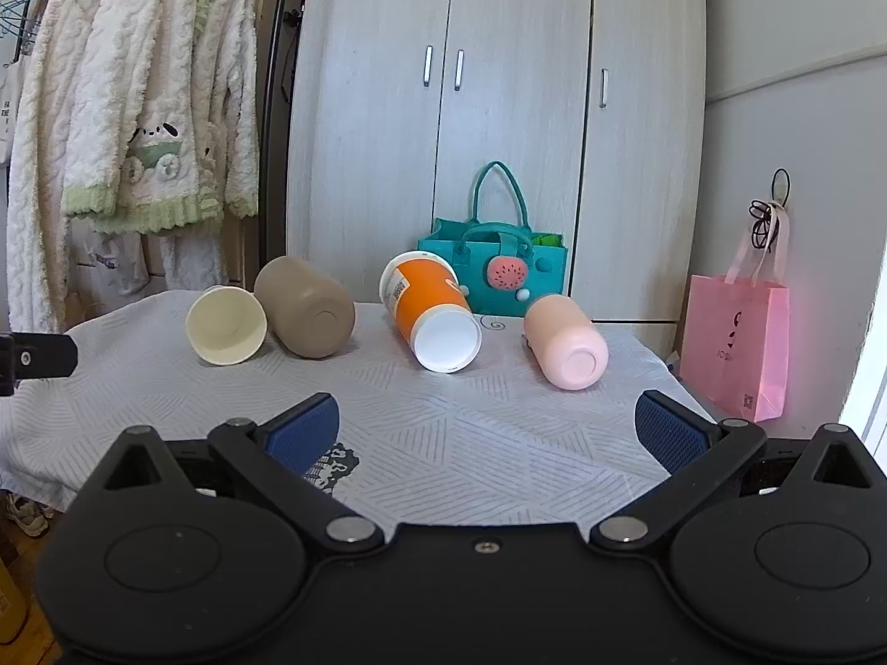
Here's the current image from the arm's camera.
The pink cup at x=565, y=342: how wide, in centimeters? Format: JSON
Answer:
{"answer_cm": 5.7}
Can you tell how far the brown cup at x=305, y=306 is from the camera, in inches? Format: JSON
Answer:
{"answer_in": 14.5}
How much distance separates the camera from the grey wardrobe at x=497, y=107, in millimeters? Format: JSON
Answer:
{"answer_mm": 1011}
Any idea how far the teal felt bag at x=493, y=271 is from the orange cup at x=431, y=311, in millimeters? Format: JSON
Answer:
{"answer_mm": 506}
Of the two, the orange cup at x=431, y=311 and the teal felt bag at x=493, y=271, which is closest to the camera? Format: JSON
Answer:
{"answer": "orange cup"}
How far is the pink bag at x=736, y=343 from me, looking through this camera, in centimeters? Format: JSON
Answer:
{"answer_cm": 84.4}
